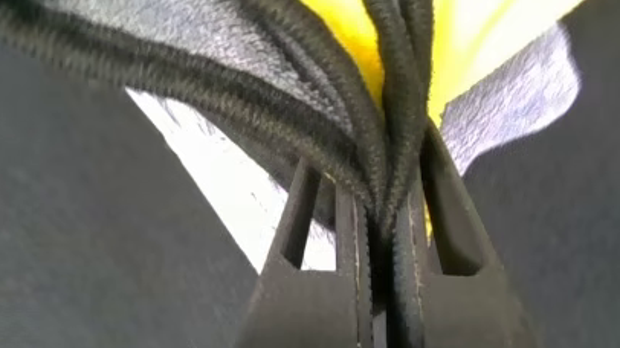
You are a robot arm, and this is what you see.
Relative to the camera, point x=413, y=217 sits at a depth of 9.4 centimeters.
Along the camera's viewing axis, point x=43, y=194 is 21.9 centimeters out.
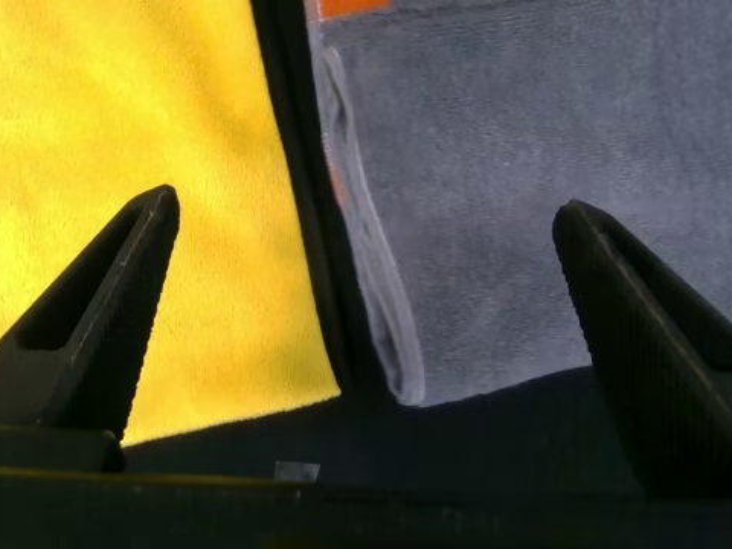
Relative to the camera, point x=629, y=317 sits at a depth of 10.0 centimeters.
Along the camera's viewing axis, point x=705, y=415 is 8.1 centimeters out.
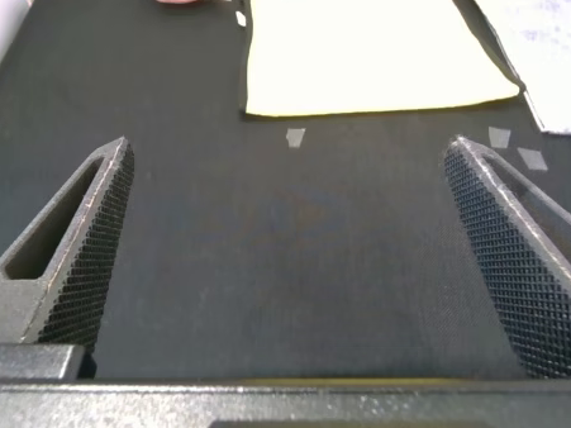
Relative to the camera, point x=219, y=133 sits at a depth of 44.3 centimeters.
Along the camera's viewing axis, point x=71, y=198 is 9.5 centimeters out.
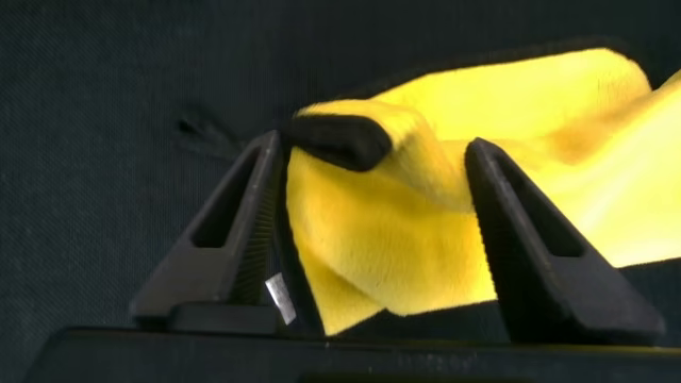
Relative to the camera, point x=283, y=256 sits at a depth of 19.2 centimeters.
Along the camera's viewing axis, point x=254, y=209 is 10.3 centimeters out.
